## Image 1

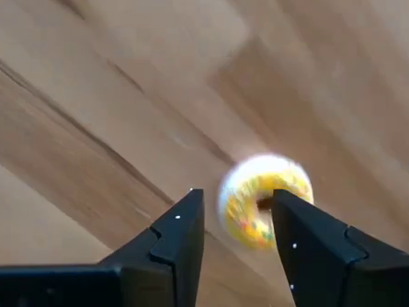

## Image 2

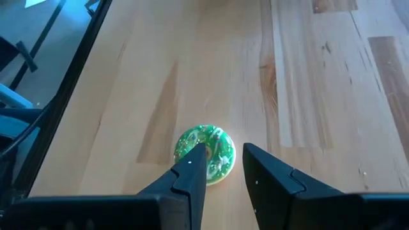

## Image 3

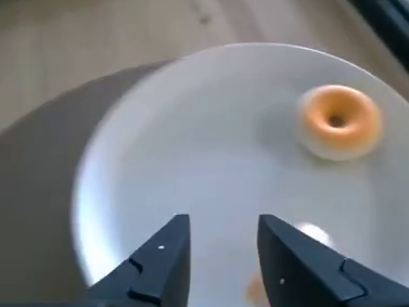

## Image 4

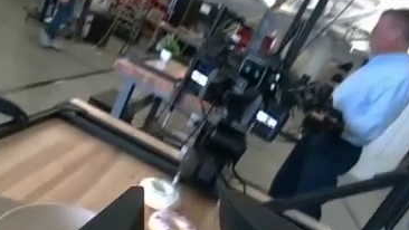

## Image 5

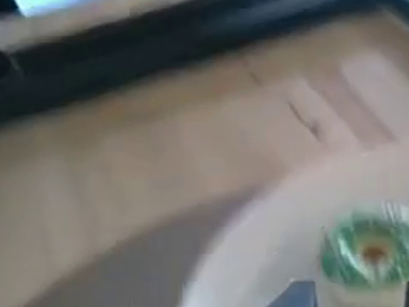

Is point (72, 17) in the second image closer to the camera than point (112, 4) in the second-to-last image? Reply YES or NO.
YES.

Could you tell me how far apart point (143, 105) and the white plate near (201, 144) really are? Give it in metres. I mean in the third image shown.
~0.04 m.

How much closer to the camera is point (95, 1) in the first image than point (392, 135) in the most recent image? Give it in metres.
0.17 m.

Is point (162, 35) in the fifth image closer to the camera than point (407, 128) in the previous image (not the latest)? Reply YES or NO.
YES.

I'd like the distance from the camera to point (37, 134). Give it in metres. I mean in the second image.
~0.23 m.

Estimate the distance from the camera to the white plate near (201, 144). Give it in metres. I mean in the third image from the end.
~0.23 m.

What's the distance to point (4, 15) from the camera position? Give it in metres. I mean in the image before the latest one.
~5.53 m.

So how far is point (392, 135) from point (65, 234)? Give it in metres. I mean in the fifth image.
~0.18 m.

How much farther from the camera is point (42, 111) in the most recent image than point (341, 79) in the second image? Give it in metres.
0.23 m.

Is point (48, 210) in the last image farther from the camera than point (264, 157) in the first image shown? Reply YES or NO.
YES.

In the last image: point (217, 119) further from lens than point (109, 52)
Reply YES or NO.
NO.

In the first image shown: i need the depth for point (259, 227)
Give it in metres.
~0.14 m.

